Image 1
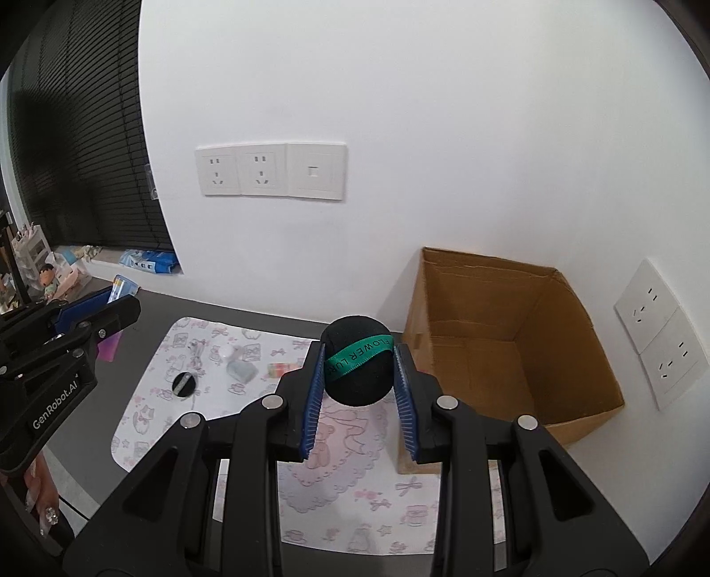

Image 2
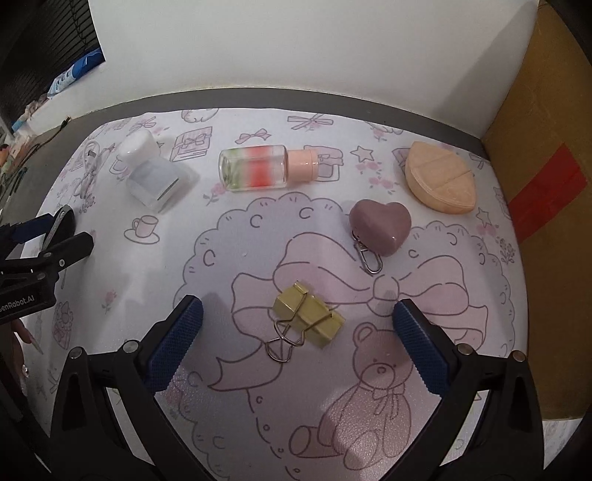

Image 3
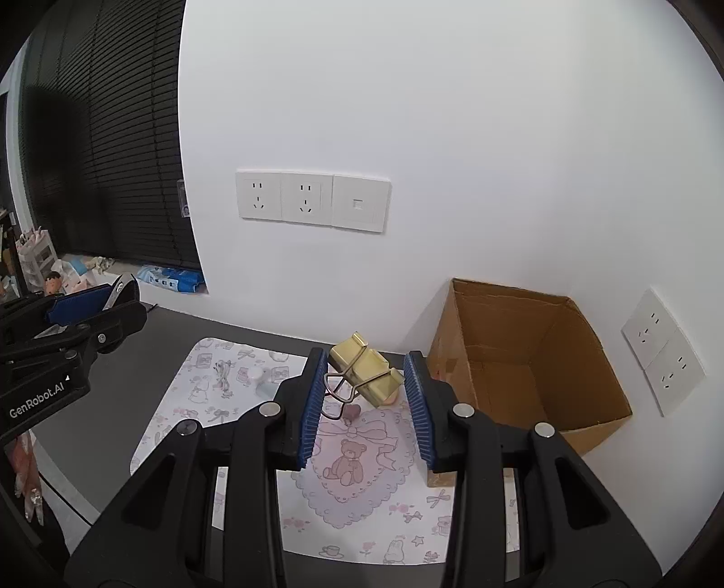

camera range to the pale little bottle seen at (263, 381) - 51.1cm.
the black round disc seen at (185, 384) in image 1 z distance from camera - 41.6cm.
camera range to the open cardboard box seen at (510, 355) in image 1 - 50.1cm.
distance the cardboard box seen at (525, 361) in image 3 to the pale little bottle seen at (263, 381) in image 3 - 58.2cm.
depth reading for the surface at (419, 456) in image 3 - 41.0cm.
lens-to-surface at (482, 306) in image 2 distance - 10.8cm.
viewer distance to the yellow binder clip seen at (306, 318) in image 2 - 9.7cm.
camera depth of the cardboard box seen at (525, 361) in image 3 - 55.9cm.
